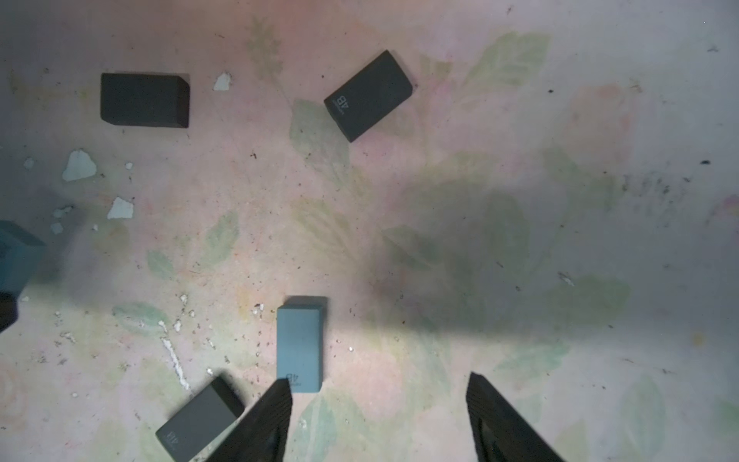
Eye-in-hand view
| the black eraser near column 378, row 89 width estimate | 3 cm |
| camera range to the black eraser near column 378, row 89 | 14 cm |
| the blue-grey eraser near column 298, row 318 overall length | 5 cm |
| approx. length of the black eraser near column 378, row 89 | 5 cm |
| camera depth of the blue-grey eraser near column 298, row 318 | 15 cm |
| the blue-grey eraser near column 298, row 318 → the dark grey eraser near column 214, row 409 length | 7 cm |
